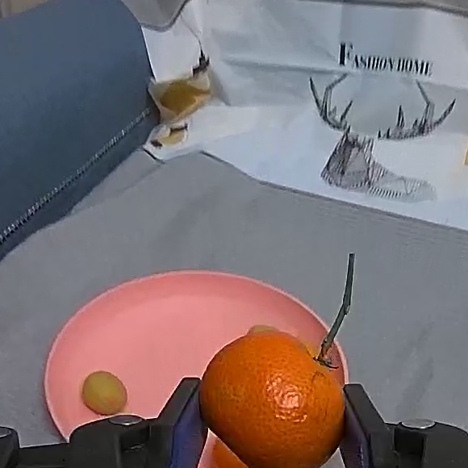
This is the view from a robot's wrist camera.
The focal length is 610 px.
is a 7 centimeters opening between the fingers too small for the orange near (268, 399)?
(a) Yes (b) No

b

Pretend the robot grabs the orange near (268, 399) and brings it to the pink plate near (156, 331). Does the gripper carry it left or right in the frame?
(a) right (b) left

b

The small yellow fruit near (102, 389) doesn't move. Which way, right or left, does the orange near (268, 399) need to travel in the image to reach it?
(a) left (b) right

a

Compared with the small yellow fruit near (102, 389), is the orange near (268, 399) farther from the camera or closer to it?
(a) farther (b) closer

b

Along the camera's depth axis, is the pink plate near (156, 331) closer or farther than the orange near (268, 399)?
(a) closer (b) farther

b

